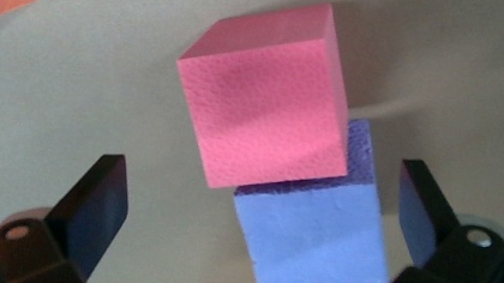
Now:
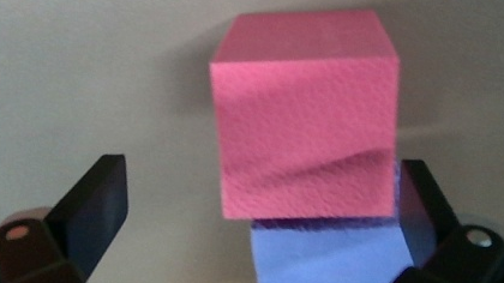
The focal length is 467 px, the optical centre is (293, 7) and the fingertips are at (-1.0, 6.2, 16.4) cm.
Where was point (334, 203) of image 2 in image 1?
[295, 167]
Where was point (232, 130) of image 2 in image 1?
[201, 113]
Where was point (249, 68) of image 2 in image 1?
[205, 61]
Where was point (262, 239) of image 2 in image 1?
[243, 204]
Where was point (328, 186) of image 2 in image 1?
[287, 153]
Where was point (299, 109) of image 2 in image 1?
[251, 90]
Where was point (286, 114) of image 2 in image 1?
[241, 96]
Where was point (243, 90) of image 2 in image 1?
[203, 79]
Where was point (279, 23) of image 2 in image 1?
[246, 23]
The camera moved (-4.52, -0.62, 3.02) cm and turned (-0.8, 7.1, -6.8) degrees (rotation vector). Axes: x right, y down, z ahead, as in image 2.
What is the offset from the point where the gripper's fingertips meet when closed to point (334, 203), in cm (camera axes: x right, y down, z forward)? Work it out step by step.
Match in image 1: (295, 167)
Lens distortion: small
With the camera's turn undone = (295, 167) rotated by (0.8, -7.1, 6.8) degrees = (218, 157)
Disparity in x = 218 − 334 = -116 px
Pixels from centre = 218 − 293 = -75 px
Depth = (focal length × move right − pixels from centre × move ahead) ÷ disparity = (467 × (-4.52) − (-75) × 3.02) ÷ (-116) = (-2110.84 − (-226.5)) ÷ (-116) = -1884.34 ÷ (-116) = 16.2 cm
Right of the camera = (x − centre x) × depth ÷ focal length = (334 − 293) × 16.2 ÷ 467 = 1.4 cm
Down from the camera = (y − centre y) × depth ÷ focal length = (203 − 7) × 16.2 ÷ 467 = 6.8 cm
From the fingertips = (right, down, depth) − fingertips = (1.4, 6.8, 16.2) − (-1.0, 6.2, 16.4) = (2.4, 0.6, -0.2) cm
Would closing now pinch that exact spot? maybe
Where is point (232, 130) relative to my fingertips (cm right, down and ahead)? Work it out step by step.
Match in image 1: (201, 113)
Lens distortion: small
With the camera's turn undone = (201, 113) rotated by (0.8, -7.1, 6.8) degrees = (127, 94)
Disparity in x = 127 − 232 = -105 px
Pixels from centre = 127 − 293 = -166 px
Depth = (focal length × move right − pixels from centre × move ahead) ÷ disparity = (467 × (-4.52) − (-166) × 3.02) ÷ (-105) = (-2110.84 − (-501.32)) ÷ (-105) = -1609.52 ÷ (-105) = 15.3 cm
Right of the camera = (x − centre x) × depth ÷ focal length = (232 − 293) × 15.3 ÷ 467 = -2.0 cm
Down from the camera = (y − centre y) × depth ÷ focal length = (130 − 7) × 15.3 ÷ 467 = 4.0 cm
From the fingertips = (right, down, depth) − fingertips = (-2.0, 4.0, 15.3) − (-1.0, 6.2, 16.4) = (-1.0, -2.2, -1.1) cm
Would closing now pinch that exact spot? no
